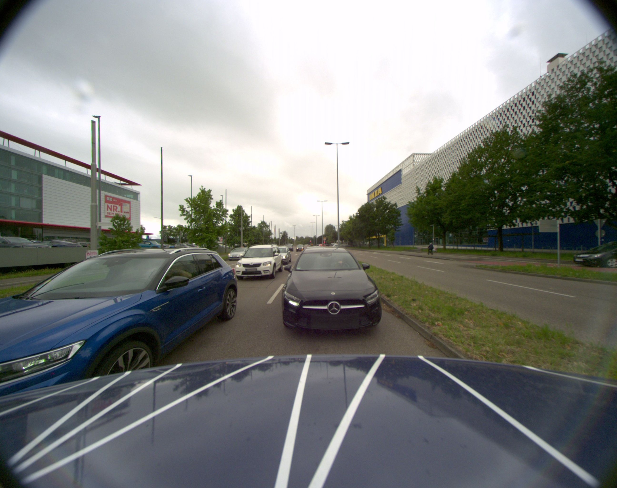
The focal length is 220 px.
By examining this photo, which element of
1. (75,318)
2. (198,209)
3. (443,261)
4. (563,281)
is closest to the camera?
(75,318)

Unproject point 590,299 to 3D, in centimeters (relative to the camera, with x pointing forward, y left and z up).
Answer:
(644, -834, -157)

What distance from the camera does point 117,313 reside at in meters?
2.28

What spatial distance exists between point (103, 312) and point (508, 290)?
10.7 meters

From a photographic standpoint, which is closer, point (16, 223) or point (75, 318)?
point (75, 318)

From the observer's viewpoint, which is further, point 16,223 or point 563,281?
point 16,223

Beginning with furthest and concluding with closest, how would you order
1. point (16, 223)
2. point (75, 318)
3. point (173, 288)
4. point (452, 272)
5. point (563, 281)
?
point (16, 223), point (452, 272), point (563, 281), point (173, 288), point (75, 318)

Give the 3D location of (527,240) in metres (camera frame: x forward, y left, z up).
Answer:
(37.95, -38.19, 0.97)

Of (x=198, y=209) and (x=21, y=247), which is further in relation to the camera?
(x=198, y=209)

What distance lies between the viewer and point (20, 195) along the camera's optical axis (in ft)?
181

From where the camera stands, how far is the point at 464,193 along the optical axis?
102 feet

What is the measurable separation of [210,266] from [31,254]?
828 inches

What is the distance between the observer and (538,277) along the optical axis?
10511 mm

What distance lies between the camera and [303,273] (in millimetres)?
5751

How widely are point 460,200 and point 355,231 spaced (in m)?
43.1

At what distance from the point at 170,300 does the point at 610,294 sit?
1223 cm

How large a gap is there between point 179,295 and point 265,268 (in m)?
6.92

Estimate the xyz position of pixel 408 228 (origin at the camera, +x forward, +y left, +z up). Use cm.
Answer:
(7885, -3589, 646)

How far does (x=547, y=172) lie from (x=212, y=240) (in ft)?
130

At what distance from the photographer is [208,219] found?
31.5 metres

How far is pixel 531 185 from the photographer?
67.3 feet

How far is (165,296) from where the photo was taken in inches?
105

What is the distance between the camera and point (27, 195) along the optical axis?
5628cm
